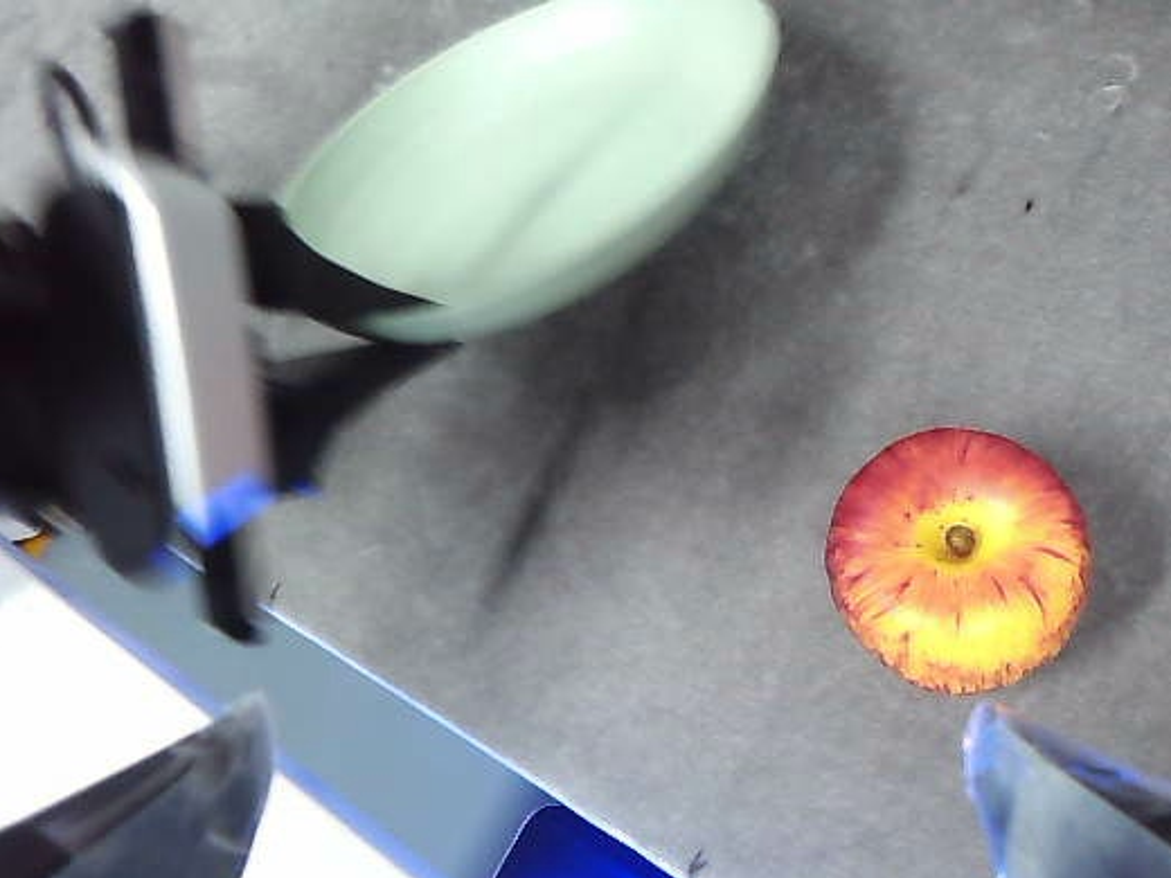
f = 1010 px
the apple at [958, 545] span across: 7.0 cm.
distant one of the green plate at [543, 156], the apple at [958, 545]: The green plate.
